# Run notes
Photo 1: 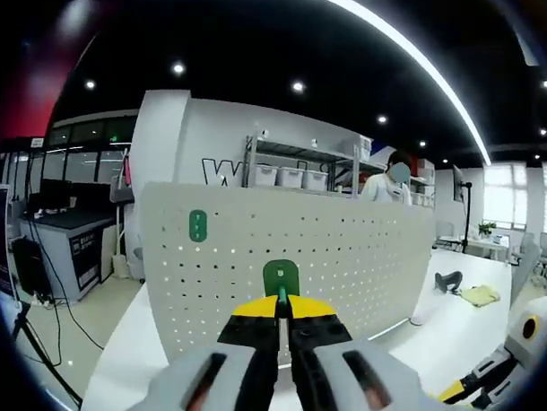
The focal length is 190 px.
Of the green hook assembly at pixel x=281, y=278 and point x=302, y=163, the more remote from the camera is point x=302, y=163.
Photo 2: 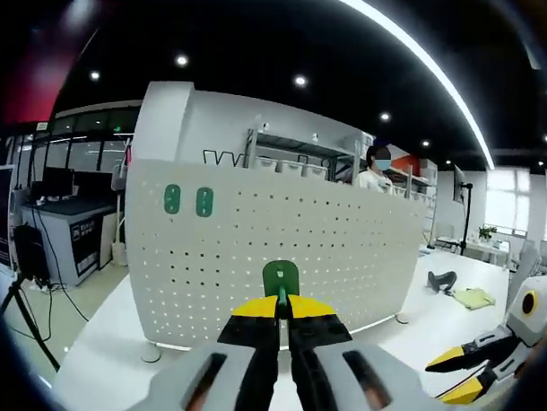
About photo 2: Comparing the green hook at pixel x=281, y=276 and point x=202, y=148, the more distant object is point x=202, y=148.
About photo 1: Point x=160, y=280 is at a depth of 23.3 cm.
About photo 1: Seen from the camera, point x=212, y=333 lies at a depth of 25.7 cm.
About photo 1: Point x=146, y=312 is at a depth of 40.3 cm.
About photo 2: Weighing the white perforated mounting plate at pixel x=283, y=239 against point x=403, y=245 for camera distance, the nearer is the white perforated mounting plate at pixel x=283, y=239.
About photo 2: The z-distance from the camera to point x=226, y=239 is 28.7 cm.
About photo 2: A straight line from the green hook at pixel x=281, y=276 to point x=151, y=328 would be 34.7 cm long.
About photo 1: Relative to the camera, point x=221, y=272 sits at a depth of 25.9 cm.
